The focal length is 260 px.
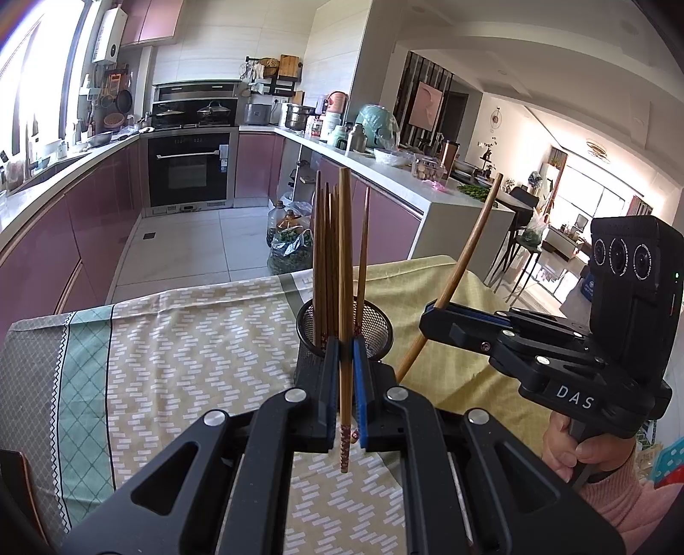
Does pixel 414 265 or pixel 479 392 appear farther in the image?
pixel 414 265

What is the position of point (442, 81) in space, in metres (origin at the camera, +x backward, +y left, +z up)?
(-2.977, -1.495, 2.971)

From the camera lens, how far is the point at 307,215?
165.4 centimetres

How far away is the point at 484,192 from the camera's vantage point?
992 mm

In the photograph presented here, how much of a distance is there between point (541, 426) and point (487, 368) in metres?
0.136

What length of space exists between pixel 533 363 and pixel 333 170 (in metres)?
1.288

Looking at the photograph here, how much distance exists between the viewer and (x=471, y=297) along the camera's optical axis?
48.7cm

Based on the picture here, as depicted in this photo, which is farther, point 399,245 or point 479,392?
point 399,245

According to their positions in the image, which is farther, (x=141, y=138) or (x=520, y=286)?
(x=520, y=286)

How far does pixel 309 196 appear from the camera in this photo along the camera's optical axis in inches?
68.04

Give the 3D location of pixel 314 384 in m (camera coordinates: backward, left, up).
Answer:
(-0.089, 0.011, -0.039)

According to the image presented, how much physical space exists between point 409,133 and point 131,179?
11.235ft

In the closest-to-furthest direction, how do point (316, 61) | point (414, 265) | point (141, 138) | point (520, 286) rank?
point (414, 265) < point (141, 138) < point (316, 61) < point (520, 286)

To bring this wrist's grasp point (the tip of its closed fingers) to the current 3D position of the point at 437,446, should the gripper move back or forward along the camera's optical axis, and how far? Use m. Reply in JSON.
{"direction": "back", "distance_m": 0.075}

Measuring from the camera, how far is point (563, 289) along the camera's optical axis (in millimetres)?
3224

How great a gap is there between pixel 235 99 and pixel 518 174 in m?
5.963

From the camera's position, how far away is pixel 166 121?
161.3 cm

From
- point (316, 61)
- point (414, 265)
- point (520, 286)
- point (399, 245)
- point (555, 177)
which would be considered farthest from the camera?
point (555, 177)

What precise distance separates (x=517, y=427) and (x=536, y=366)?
281mm

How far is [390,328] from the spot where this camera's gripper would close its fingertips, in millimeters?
122

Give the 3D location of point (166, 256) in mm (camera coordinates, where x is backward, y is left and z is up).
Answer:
(-1534, 1239, 144)

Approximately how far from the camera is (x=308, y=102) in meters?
2.132

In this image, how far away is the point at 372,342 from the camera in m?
0.255

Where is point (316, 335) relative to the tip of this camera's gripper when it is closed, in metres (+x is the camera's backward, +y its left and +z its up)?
(-0.117, 0.026, -0.022)

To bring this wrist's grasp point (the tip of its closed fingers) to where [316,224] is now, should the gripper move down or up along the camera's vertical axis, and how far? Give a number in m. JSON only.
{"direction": "up", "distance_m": 0.085}

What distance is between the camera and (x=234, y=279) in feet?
4.930

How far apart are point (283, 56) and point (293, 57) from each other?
0.111 m
